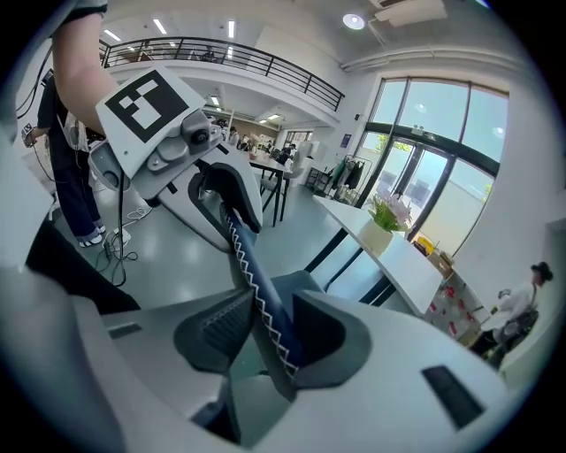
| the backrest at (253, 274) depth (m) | 0.10 |
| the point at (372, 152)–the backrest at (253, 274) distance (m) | 4.29 |
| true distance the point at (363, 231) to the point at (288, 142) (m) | 5.68 |
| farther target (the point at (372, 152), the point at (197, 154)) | point at (372, 152) |
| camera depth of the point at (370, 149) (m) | 2.94 |
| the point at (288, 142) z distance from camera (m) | 4.96 |
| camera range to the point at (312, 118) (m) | 3.77 |
